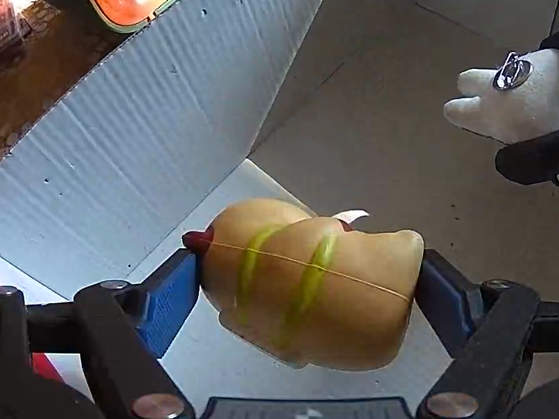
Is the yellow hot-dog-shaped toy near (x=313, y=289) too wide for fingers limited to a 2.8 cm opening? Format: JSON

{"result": true}

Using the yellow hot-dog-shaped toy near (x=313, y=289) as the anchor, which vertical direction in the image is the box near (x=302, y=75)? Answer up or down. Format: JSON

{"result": "up"}

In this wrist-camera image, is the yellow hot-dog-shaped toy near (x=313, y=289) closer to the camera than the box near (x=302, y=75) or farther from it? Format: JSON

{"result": "closer"}

